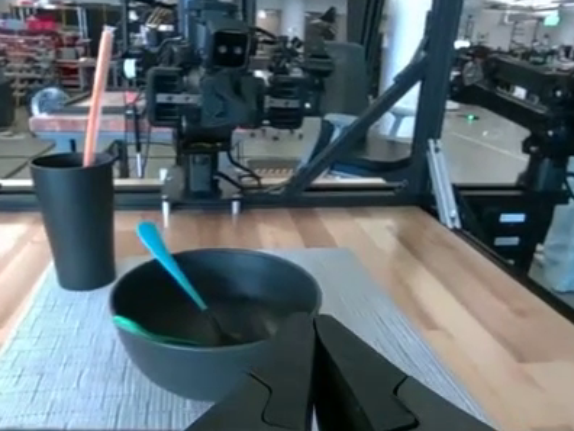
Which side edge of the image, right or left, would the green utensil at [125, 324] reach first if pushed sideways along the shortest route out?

Left.

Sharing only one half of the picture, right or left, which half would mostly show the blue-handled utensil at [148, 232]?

Left.

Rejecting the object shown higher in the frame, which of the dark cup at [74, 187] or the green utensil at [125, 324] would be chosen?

The green utensil.

